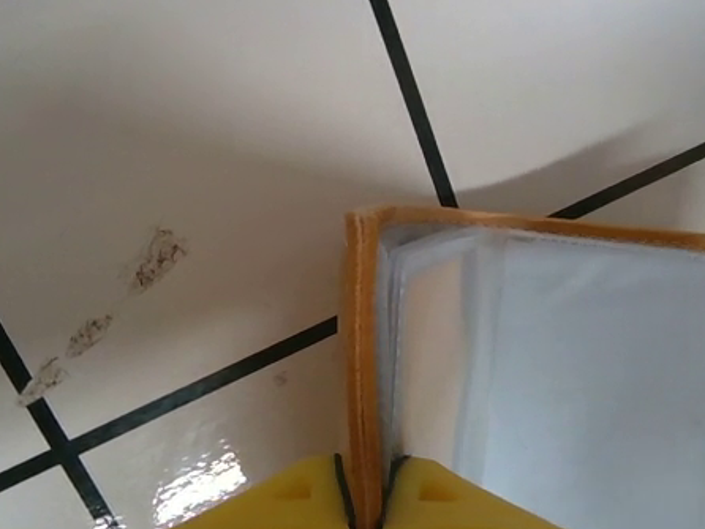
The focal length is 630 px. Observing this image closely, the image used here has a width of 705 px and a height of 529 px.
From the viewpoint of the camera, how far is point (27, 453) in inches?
5.16

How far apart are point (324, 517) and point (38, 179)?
0.090 metres

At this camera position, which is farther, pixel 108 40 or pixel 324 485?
pixel 108 40

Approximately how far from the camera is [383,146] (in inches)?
5.50

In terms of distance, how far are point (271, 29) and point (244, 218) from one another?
40 millimetres

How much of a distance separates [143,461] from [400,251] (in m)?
0.074

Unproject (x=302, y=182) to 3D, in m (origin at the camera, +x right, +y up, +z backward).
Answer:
(-0.011, 0.018, -0.136)

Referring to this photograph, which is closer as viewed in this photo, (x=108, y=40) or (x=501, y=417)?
(x=108, y=40)

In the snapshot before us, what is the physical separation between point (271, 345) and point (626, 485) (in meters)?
0.104

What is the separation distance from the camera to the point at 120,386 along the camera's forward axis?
134 millimetres

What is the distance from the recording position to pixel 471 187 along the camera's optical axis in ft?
0.482

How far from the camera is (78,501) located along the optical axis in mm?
136

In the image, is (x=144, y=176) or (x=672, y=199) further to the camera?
(x=672, y=199)

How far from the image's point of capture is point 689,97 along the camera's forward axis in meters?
0.158

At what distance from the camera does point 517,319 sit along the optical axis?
15.8 centimetres

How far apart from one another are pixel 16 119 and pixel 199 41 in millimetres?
38

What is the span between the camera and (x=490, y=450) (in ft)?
0.533

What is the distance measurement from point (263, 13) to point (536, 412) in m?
0.117

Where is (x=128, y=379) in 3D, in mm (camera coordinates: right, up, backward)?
(-48, -25, -134)

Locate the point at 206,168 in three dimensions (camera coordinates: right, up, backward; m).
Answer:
(-0.030, 0.020, -0.130)

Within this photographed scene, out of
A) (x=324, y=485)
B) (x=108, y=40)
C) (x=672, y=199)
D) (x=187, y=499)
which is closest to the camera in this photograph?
(x=324, y=485)

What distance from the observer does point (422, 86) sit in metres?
0.140

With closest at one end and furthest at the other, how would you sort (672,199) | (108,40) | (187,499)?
(108,40)
(187,499)
(672,199)
